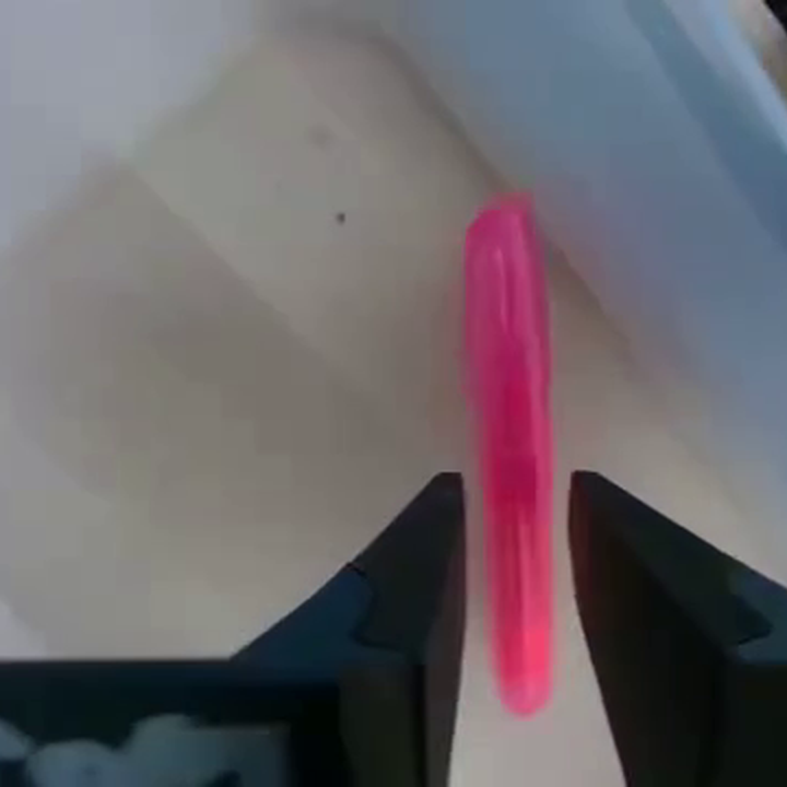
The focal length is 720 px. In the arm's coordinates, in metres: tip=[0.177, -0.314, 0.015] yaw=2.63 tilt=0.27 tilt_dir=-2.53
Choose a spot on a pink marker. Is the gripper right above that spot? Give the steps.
Pink marker: at (510, 438)
Spot straight below the gripper: (514, 485)
Error right in the picture ≈ -0.001 m
Error up in the picture ≈ 0.008 m
Picture right, in the arm's axes = (cos(yaw), sin(yaw)) = (cos(2.63), sin(2.63)) = (-0.872, 0.490)
Picture up, in the arm's axes = (-sin(yaw), cos(yaw)) = (-0.490, -0.872)
Move = error right × picture right + error up × picture up = -0.001 × (-0.872, 0.490) + 0.008 × (-0.490, -0.872) = (-0.003, -0.007) m
New position = tip + move = (0.177, -0.314) + (-0.003, -0.007) = (0.174, -0.321) m
Distance to move = √((-0.003)² + (-0.007)²) = 0.008 m
Lined up (within 0.02 m)? 0.008 < 0.02, so yes
